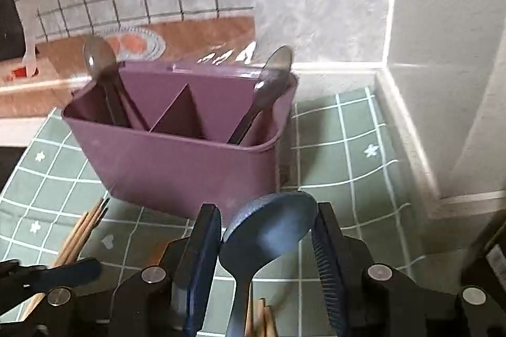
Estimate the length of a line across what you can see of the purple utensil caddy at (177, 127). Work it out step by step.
Real size ≈ 13.4 cm
Edges: (171, 213), (182, 64)
Size in the image = √((182 - 171)² + (213 - 64)²) = 149 px
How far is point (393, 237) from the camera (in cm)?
23.5
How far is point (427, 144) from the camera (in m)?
0.242
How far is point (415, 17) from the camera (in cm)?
25.5
